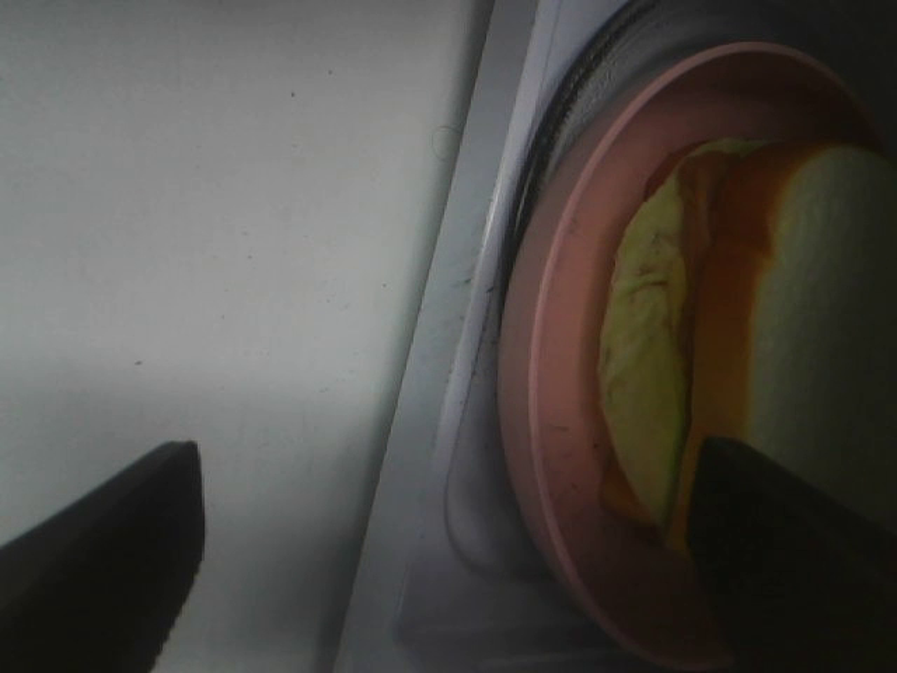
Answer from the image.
* **required lateral move for the pink plate at pixel (746, 90):** Right
* **viewer distance to the pink plate at pixel (746, 90):** 0.237 metres
